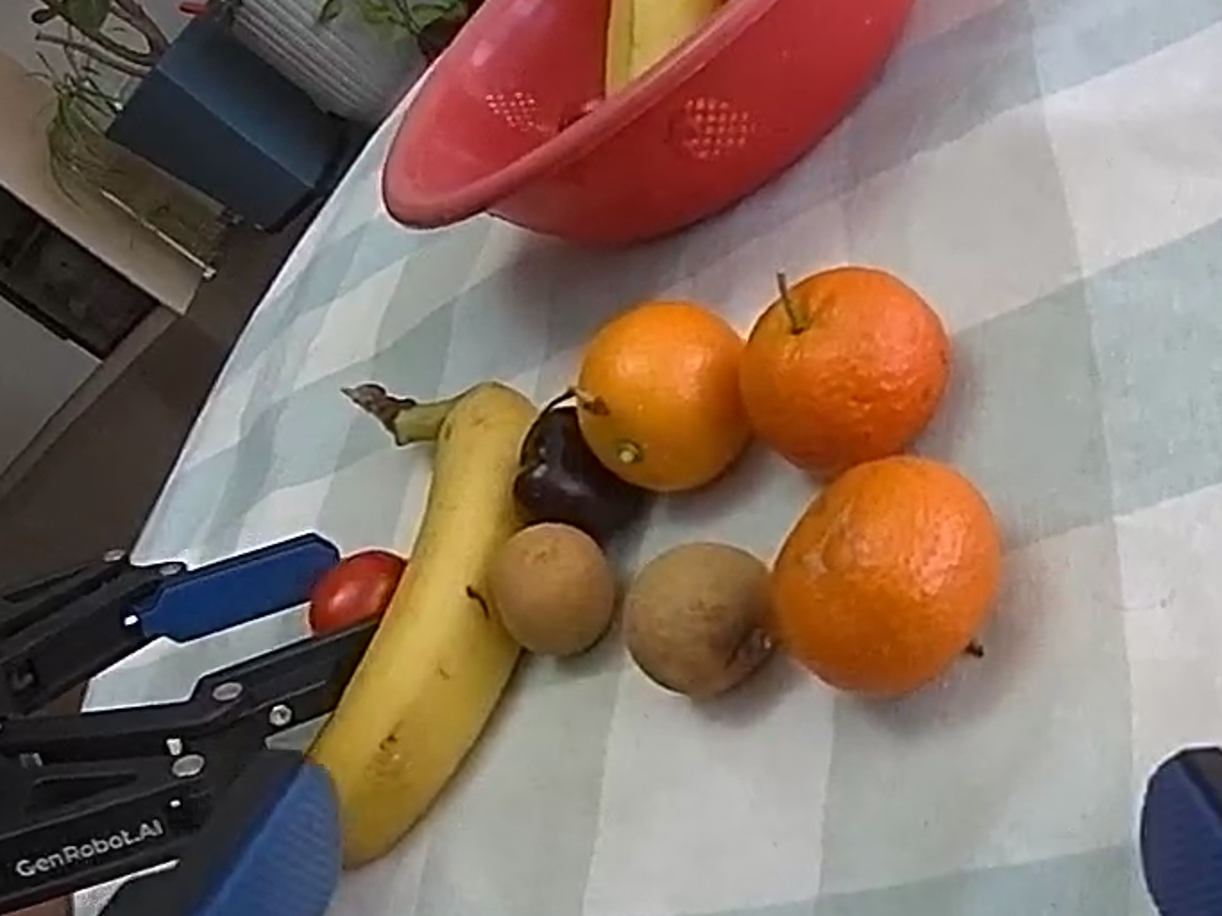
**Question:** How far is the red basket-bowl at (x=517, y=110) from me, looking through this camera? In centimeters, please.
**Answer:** 36 centimeters

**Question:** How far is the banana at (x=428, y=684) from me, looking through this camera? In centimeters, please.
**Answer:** 23 centimeters

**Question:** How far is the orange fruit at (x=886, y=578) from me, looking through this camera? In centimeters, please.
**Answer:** 16 centimeters

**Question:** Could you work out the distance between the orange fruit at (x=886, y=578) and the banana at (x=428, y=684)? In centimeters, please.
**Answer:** 12 centimeters

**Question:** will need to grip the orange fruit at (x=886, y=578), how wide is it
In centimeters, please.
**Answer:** 3 centimeters

